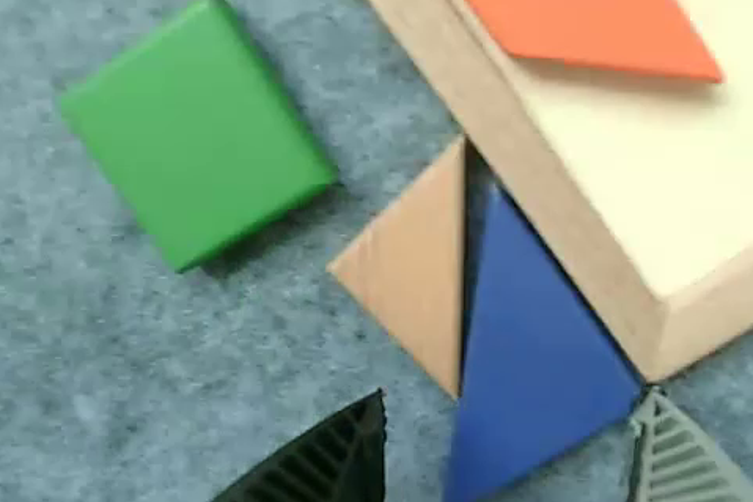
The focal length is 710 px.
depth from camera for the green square approx. 12.1 cm
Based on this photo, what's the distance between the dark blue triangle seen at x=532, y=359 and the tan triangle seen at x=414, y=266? approx. 2.7 cm
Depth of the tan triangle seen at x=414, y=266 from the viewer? approx. 12.6 cm
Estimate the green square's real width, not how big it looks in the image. approx. 3.5 cm
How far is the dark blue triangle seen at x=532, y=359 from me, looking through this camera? approx. 12.9 cm
